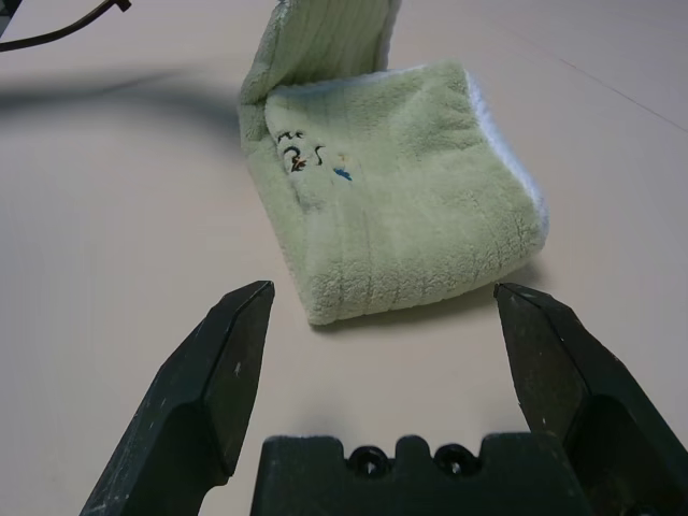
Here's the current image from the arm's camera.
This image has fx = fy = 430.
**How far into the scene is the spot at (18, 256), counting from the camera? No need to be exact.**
19cm.

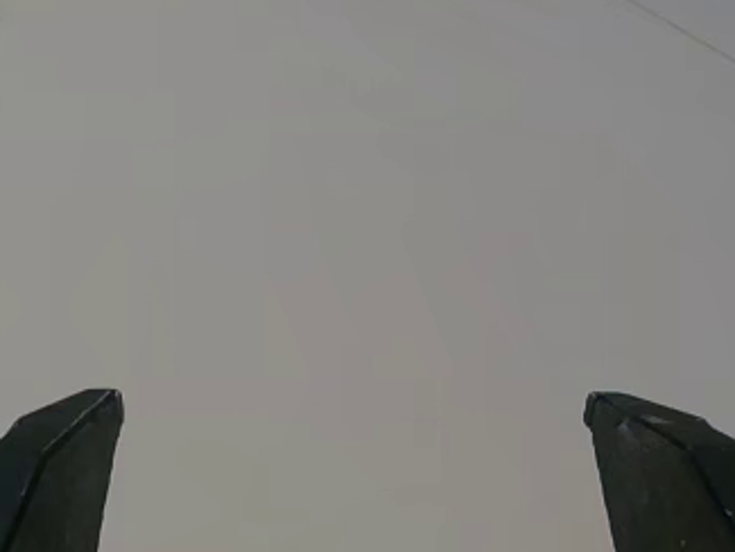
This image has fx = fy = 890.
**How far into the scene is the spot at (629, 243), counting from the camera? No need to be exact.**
32cm.

